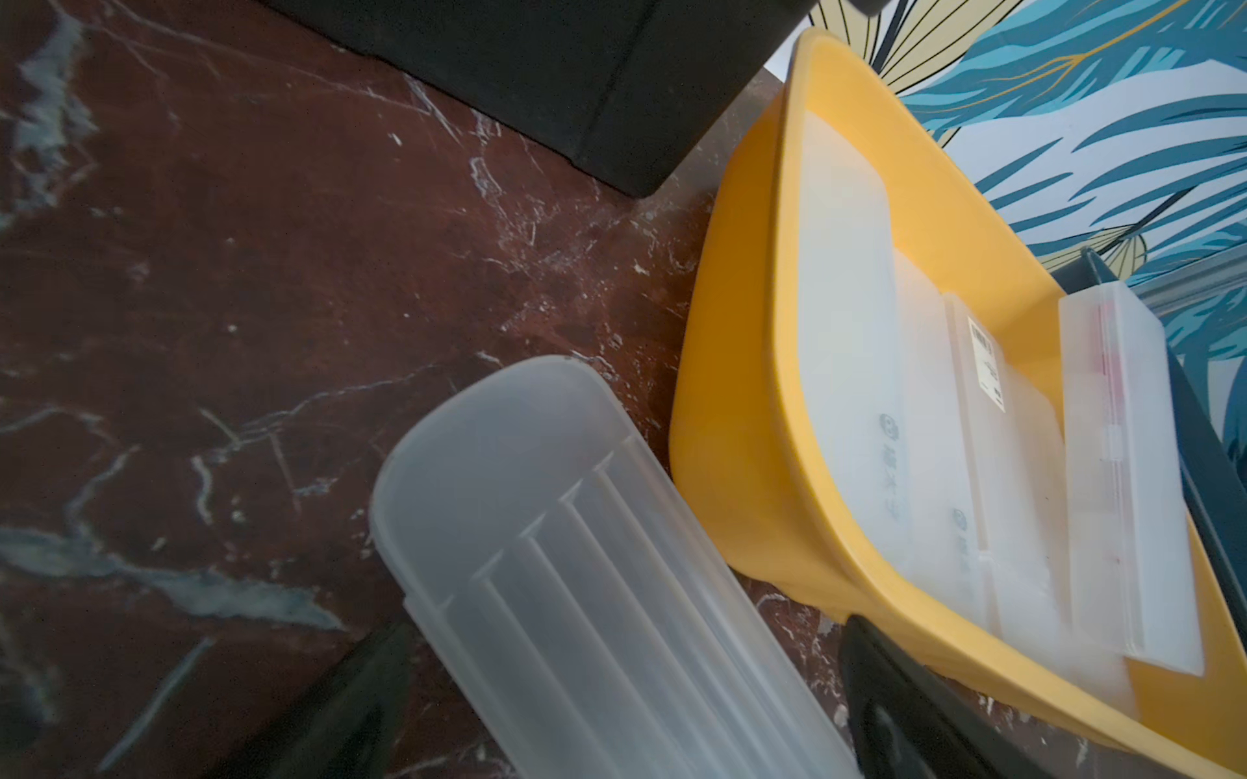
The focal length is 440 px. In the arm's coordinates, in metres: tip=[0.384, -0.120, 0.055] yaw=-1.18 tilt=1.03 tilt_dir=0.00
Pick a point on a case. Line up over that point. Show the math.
Case: at (580, 560)
Going straight down, the gripper lands at: (553, 629)
Error right in the image: about 0.007 m
Error up in the image: about 0.017 m
Image right, in the arm's axes = (cos(yaw), sin(yaw)) = (cos(-1.18), sin(-1.18)) = (0.381, -0.925)
Image up, in the arm's axes = (-sin(yaw), cos(yaw)) = (0.925, 0.381)
Move = error right * image right + error up * image up = 0.007 * (0.381, -0.925) + 0.017 * (0.925, 0.381) = (0.018, 0.000) m
Goal = tip + move = (0.384, -0.120) + (0.018, 0.000) = (0.402, -0.120) m
Distance to move = sqrt(0.018^2 + 0.000^2) = 0.018 m
Lined up to begin with (within 0.02 m)? 0.018 < 0.02, so yes
